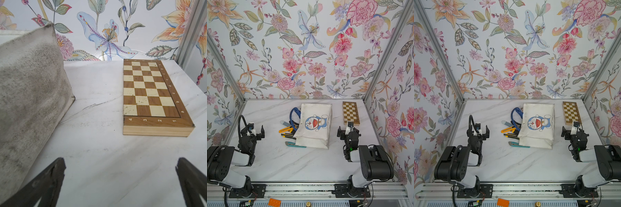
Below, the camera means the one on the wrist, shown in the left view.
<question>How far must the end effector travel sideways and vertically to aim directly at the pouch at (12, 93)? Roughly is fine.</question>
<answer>122 mm to the left, then 36 mm up.</answer>
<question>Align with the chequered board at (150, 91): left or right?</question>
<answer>Right.</answer>
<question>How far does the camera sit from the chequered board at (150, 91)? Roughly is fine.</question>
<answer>256 mm.</answer>
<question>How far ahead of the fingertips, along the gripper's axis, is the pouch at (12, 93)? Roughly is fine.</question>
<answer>54 mm.</answer>
